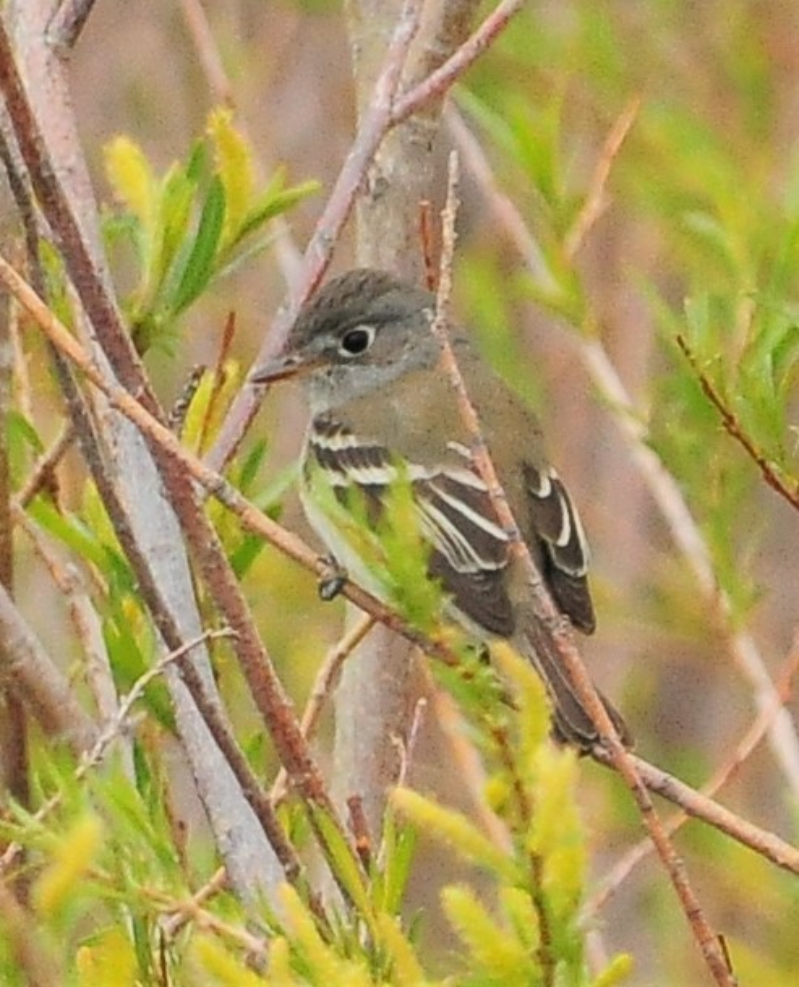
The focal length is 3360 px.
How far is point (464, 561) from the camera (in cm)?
65.1
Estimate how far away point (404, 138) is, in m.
0.632
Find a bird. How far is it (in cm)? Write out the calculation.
Location: (431, 452)
Endpoints: (318, 290), (626, 741)
Size in pixels = √((626 - 318)² + (741 - 290)²) = 546 px
Real size ≈ 11.5 cm
Distance = focal length · real size / size in pixels = 3360 · 11.5 / 546 = 70.8 cm
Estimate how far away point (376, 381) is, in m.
0.768
